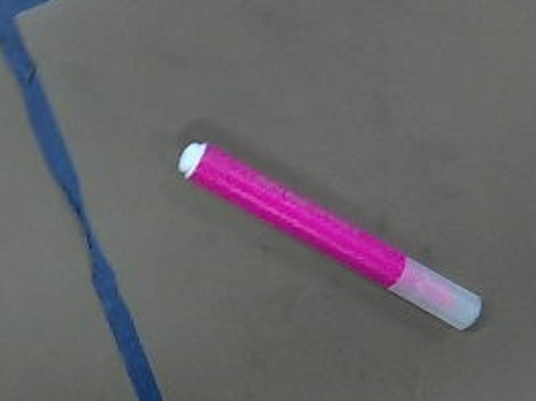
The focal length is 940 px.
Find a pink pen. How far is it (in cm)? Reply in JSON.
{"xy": [207, 167], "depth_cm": 36.0}
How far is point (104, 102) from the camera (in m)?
0.365
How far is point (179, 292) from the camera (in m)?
0.382
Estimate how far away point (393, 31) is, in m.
0.361
